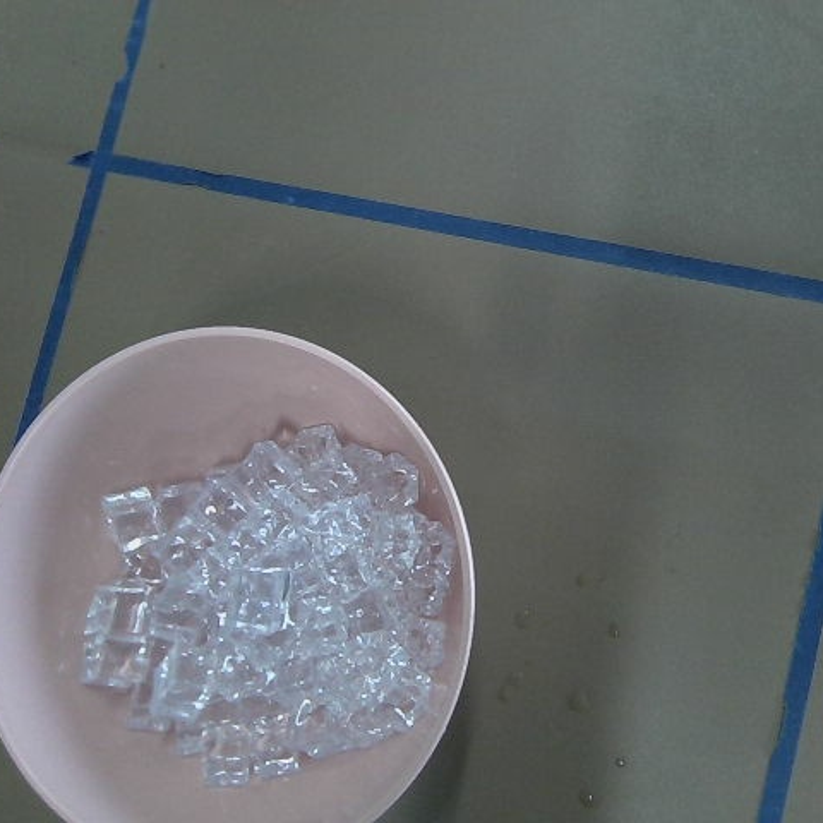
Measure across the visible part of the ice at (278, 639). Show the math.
Physical size ≈ 13.3 cm
Edges: (219, 469), (320, 757)
Size in the image = √((320 - 219)² + (757 - 469)²) = 305 px
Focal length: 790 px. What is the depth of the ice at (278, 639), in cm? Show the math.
Distance = focal length · physical size / size in the image = 790 · 13.3 / 305 = 34.4 cm
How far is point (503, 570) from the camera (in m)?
0.375
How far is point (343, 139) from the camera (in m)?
0.409
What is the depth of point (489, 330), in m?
0.387
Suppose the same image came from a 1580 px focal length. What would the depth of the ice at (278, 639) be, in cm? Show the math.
Distance = focal length · physical size / size in the image = 1580 · 13.3 / 305 = 68.9 cm
